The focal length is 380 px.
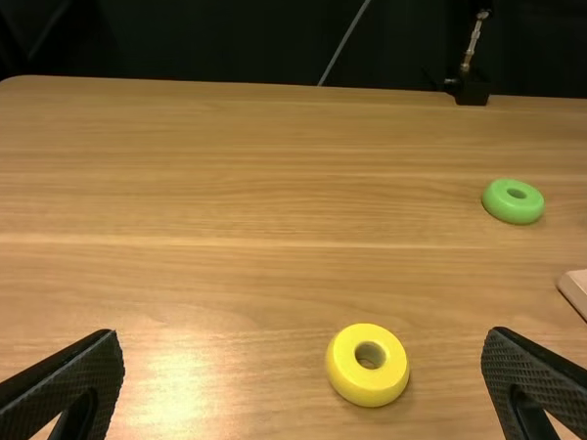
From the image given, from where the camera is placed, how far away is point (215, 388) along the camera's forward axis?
8.66 inches

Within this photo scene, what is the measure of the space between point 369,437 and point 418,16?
0.596m

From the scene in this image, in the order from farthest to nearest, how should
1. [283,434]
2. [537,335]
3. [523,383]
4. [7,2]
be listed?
1. [7,2]
2. [537,335]
3. [283,434]
4. [523,383]

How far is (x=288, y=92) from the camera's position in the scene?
56.6 centimetres

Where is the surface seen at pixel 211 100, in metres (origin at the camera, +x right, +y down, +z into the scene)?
(-0.113, -0.167, 0.532)

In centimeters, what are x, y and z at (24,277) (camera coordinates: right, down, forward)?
(-19.5, 4.2, 27.7)

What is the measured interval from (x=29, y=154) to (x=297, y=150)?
286mm

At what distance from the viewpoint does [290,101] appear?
54.1 centimetres

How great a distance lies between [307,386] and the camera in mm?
223

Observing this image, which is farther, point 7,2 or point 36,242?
point 7,2

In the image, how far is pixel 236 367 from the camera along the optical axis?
231 millimetres

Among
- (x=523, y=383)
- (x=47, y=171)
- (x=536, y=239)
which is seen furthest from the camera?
(x=47, y=171)

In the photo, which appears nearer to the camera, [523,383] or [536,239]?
[523,383]

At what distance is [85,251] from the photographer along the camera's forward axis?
300 millimetres

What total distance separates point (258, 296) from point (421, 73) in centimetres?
52.0

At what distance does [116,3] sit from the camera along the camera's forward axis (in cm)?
56.4

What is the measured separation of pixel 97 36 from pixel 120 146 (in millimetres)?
279

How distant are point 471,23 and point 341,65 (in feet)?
0.644

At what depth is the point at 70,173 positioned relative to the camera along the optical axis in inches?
15.02

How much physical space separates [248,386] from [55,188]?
27.5 cm

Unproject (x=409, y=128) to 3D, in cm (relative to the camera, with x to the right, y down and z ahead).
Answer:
(15.0, -11.8, 49.1)

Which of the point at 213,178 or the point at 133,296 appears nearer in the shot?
the point at 133,296

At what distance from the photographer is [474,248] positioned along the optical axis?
0.320 meters
